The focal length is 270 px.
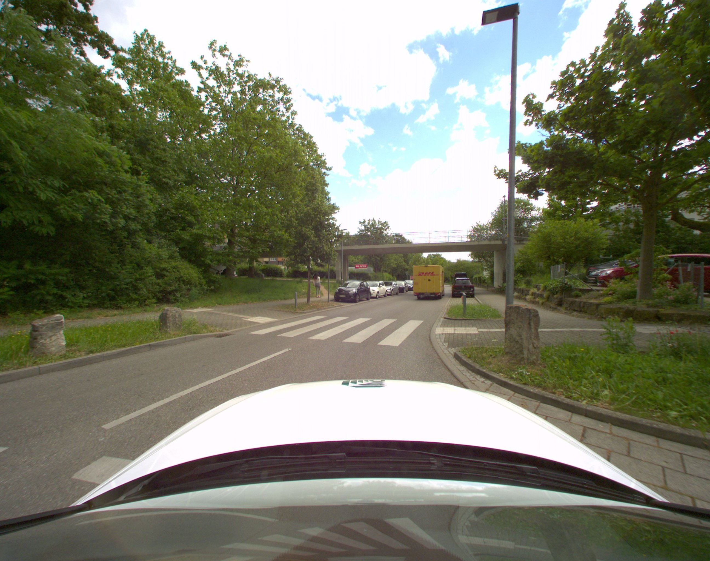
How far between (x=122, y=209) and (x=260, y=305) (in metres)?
6.41

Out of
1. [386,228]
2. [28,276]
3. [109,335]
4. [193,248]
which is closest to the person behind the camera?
[109,335]

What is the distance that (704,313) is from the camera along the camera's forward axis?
6.15 m

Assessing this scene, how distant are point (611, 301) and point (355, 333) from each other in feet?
27.1

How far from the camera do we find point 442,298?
21.4m

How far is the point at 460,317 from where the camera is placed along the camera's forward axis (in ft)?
31.0

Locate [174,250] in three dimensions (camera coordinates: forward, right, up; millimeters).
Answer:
(12366, -8618, 1295)

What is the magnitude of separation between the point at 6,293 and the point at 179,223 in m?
6.54

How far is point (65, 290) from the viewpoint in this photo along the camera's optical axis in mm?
9153

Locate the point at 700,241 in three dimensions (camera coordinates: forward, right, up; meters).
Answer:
(19.94, 25.55, 2.78)

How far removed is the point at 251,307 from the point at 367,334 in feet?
24.1

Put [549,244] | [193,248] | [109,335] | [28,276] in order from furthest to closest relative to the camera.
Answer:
[549,244] > [193,248] > [28,276] > [109,335]

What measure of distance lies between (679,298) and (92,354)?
13713 mm

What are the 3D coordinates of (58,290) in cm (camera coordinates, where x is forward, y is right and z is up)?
(847, -960, -36)

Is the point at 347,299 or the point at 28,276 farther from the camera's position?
the point at 347,299

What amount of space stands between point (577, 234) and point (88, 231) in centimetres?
2445

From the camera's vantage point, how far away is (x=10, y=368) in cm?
418

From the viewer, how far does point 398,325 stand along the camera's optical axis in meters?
8.49

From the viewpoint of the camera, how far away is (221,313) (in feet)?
33.9

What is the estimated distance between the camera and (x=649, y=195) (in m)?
7.52

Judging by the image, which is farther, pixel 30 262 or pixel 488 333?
pixel 30 262

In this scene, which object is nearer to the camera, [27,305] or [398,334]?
[398,334]

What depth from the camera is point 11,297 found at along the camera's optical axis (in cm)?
777
